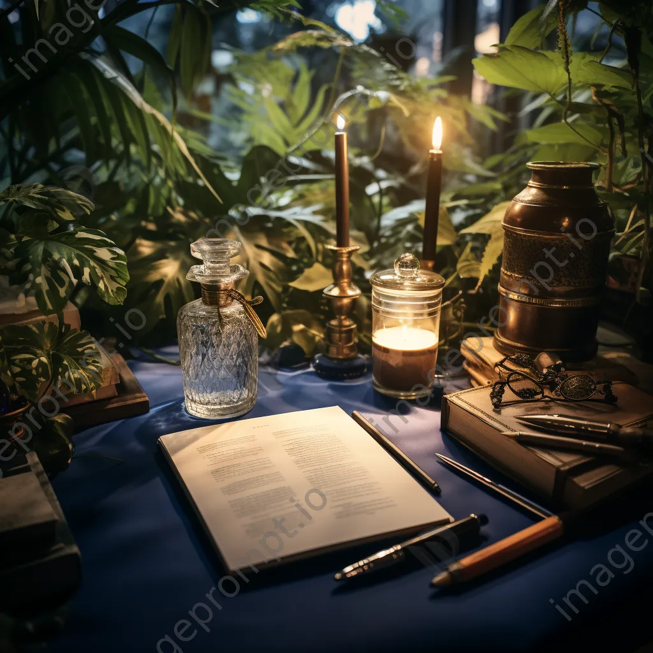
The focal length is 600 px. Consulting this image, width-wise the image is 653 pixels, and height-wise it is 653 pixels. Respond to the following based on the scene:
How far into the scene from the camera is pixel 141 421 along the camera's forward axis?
86cm

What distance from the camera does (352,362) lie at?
1019 millimetres

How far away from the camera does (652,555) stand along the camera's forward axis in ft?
1.91

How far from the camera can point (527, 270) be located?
2.85 feet

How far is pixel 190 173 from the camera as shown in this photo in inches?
49.3

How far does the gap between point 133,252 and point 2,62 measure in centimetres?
38

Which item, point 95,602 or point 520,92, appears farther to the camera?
point 520,92

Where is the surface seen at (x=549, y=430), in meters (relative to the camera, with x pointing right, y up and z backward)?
(0.26, -0.12, -0.70)

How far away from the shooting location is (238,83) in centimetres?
157

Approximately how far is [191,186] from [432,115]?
0.55 metres

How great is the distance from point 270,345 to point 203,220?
318 mm

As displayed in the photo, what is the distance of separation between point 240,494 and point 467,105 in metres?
1.13

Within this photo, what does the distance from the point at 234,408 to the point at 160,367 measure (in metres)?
0.25

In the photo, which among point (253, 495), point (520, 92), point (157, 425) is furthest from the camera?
point (520, 92)

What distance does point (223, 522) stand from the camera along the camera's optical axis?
605 mm

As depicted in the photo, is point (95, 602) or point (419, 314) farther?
point (419, 314)

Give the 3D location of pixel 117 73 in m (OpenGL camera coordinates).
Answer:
(-0.39, 0.48, -1.12)

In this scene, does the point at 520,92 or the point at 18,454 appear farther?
the point at 520,92

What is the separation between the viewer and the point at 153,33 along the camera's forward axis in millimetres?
2111

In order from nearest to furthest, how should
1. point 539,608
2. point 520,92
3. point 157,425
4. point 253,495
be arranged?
1. point 539,608
2. point 253,495
3. point 157,425
4. point 520,92

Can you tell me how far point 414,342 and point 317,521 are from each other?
39 centimetres

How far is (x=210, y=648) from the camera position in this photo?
479 mm

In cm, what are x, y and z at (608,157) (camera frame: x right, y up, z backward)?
(44, 26, -93)
